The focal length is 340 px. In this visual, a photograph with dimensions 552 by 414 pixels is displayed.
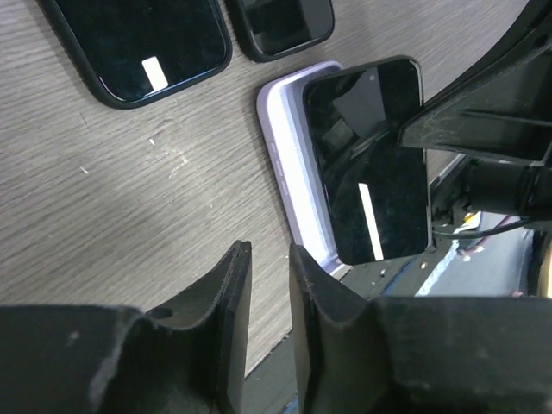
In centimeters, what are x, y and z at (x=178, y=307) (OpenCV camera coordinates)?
(-2.2, 2.2, 7.6)

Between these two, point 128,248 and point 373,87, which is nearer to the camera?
point 128,248

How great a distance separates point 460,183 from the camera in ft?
1.332

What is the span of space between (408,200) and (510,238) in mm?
511

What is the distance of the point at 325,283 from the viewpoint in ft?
0.314

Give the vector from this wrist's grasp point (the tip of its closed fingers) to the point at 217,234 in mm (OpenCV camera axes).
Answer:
(-32, -3, 56)

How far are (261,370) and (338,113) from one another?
189mm

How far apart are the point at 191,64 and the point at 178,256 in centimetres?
10.2

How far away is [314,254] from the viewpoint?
257 mm

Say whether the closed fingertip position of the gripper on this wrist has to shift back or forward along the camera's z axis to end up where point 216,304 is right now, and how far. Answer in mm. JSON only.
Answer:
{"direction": "back", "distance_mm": 71}

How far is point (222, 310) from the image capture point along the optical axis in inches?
2.95

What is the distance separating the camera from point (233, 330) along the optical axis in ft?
0.251

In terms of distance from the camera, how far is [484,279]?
1.803 ft

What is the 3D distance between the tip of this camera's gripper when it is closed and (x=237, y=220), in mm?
69

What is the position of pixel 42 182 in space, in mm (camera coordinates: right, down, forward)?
(-101, -11, 144)

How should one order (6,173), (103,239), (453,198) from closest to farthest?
(6,173) → (103,239) → (453,198)

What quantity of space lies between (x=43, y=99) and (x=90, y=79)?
0.021m

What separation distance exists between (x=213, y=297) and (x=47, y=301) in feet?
0.370

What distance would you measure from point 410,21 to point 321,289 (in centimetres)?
30.5

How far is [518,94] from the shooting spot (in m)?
0.185

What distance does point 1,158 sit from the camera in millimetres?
134

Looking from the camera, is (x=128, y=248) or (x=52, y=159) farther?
(x=128, y=248)

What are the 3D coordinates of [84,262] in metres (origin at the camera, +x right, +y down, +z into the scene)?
(-0.091, 0.026, 0.159)

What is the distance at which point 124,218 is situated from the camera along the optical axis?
168 millimetres

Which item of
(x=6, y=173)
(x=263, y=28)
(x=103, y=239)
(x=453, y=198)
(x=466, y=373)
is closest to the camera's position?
(x=466, y=373)

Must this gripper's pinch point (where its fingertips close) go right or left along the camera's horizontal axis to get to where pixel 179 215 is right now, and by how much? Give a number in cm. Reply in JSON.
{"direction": "left", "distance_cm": 5.0}

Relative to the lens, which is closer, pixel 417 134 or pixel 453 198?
pixel 417 134
